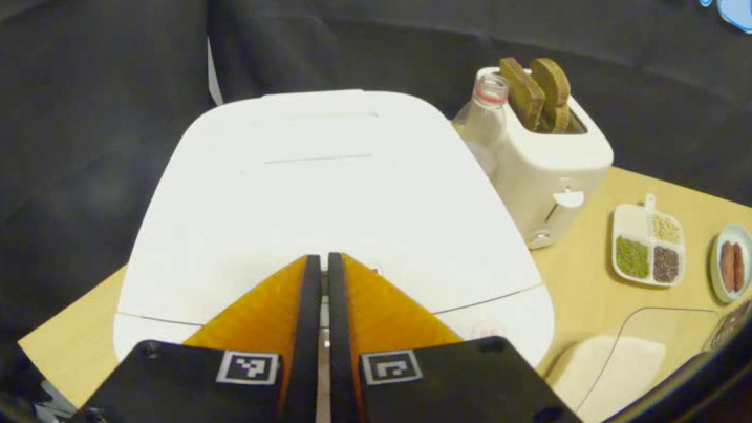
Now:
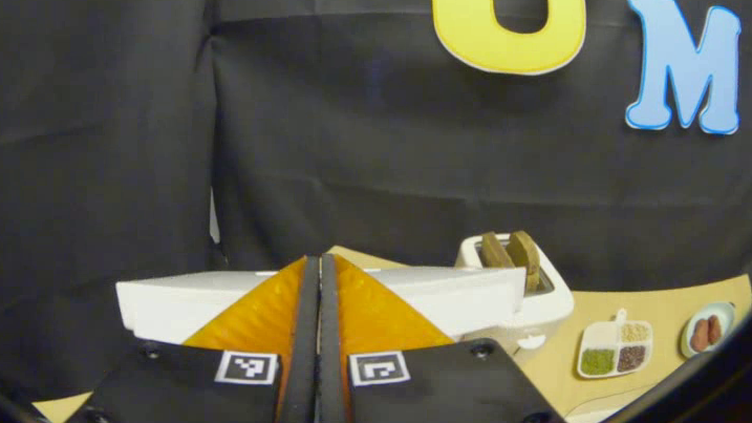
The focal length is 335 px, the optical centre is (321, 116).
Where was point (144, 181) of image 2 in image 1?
[138, 39]
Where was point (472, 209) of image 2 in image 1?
[484, 45]
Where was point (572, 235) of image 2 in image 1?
[594, 91]
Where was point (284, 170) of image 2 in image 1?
[284, 14]
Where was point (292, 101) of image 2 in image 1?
out of view
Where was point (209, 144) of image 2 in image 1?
out of view
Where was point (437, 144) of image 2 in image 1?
out of view
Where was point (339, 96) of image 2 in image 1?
out of view
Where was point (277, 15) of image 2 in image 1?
out of view
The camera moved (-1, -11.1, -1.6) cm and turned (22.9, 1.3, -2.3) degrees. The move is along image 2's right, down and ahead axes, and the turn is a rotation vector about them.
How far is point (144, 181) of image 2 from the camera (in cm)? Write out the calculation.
In image 1: (138, 39)
Lens distortion: too large to triangulate
Estimated depth: about 68.1 cm
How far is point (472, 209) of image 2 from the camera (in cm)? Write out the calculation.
In image 1: (484, 45)
Lens distortion: too large to triangulate
Estimated depth: about 62.4 cm
